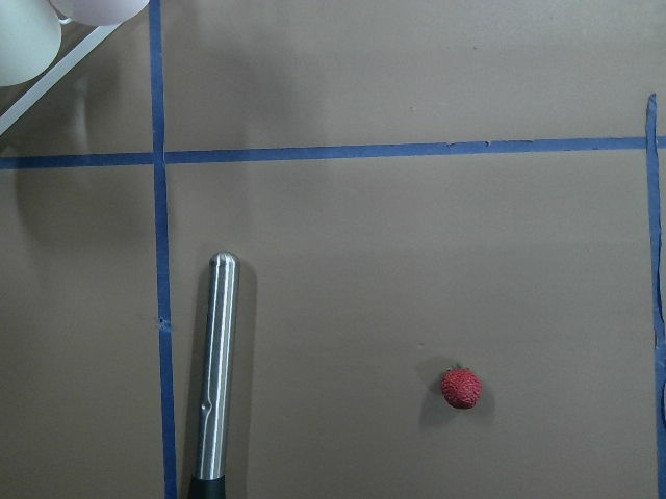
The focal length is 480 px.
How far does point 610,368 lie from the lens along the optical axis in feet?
1.28

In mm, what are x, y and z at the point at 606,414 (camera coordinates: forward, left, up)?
(389, -220, -131)

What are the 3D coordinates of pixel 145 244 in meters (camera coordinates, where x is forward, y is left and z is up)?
(0.388, 0.151, 0.006)

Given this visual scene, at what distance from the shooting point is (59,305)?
0.39 metres

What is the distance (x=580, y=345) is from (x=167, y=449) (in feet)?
1.12

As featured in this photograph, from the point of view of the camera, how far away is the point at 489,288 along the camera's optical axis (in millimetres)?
389

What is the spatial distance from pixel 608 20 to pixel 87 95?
0.42 m

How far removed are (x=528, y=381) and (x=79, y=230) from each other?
0.38 m

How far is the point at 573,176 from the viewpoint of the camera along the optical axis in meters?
0.39

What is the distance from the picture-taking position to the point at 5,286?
38.7 cm

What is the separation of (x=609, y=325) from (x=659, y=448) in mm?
108

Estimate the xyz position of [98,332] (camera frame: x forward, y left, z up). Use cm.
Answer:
(38.8, 18.9, -6.4)

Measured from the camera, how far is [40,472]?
38.7 centimetres

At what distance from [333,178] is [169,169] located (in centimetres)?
13.2

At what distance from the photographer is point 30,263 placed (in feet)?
1.27

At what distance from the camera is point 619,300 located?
0.39 meters

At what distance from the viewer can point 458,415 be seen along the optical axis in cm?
38.9

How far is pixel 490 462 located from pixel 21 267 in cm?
40.8
